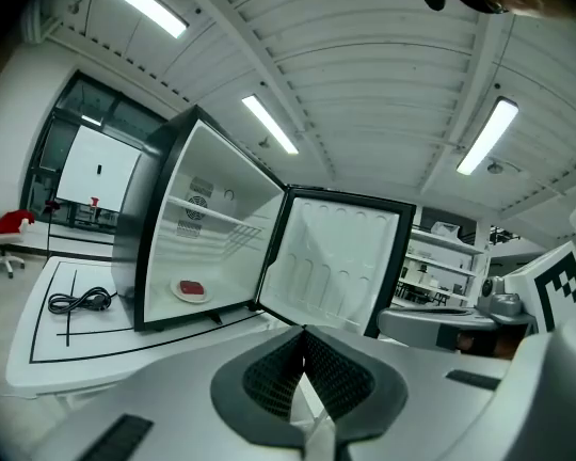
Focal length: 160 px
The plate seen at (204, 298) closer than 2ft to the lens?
Yes.
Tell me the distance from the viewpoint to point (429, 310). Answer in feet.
0.4ft.
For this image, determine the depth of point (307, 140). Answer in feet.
8.0ft.
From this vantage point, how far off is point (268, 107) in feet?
7.3ft.
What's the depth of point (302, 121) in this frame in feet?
7.1ft.
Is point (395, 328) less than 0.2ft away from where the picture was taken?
No.
